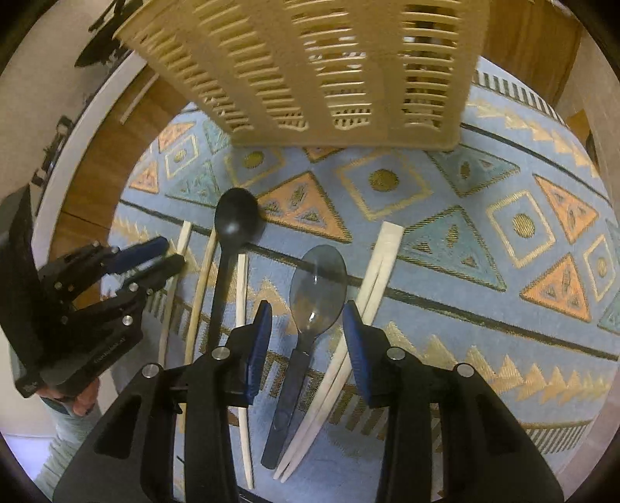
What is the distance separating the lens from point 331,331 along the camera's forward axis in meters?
0.14

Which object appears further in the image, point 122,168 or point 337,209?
point 122,168

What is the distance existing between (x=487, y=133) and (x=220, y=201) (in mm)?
207

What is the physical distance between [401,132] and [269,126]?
9.1cm

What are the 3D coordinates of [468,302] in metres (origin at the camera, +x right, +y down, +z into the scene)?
(0.092, 0.029, 0.114)

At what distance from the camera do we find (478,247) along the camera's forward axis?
118mm

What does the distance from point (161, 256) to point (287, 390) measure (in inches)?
6.36

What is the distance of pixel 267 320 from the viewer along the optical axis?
0.343 ft

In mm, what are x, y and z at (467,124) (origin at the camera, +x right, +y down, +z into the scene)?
(119, -96, 131)

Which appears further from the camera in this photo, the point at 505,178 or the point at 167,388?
the point at 505,178

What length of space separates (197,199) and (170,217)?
1.43 inches

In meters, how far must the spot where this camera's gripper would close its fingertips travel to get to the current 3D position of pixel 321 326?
0.008

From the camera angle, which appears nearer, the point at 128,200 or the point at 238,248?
the point at 238,248

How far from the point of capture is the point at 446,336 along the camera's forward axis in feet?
0.38

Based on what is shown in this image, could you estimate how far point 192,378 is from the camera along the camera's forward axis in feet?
0.20

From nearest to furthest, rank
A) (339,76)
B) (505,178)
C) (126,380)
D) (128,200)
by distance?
(339,76) → (505,178) → (126,380) → (128,200)

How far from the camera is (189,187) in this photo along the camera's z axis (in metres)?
0.20

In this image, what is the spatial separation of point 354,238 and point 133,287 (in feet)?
0.50

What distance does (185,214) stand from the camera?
0.630 feet

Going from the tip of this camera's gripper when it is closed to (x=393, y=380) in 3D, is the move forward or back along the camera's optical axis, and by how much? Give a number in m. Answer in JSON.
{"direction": "back", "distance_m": 0.062}

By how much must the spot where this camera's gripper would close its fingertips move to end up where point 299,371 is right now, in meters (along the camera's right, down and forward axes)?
(-0.007, 0.036, 0.003)

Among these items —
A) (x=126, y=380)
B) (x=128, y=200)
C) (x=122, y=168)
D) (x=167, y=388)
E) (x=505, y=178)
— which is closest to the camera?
(x=167, y=388)

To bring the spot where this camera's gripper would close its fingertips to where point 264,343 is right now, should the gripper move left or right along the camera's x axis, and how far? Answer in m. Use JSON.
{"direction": "left", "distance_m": 0.020}

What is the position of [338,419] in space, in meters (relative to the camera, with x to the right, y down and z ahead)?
(0.018, 0.105, 0.122)

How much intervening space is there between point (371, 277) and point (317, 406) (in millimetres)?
88

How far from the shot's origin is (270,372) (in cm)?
14.1

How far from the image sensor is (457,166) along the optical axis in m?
0.13
